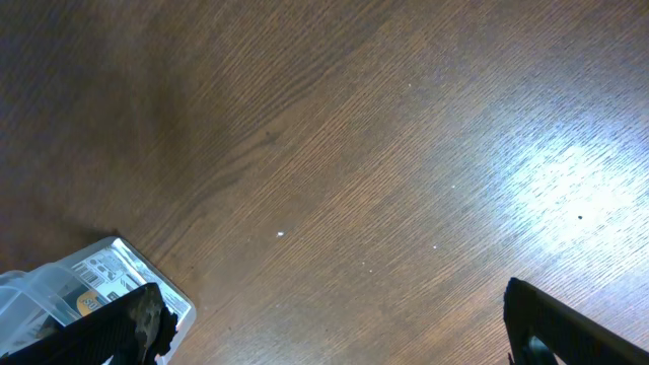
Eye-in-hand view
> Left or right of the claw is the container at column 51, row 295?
Left
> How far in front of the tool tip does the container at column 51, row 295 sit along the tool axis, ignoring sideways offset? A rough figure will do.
~9 centimetres
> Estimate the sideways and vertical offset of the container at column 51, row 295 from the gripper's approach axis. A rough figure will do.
Left by 18 centimetres; down by 9 centimetres
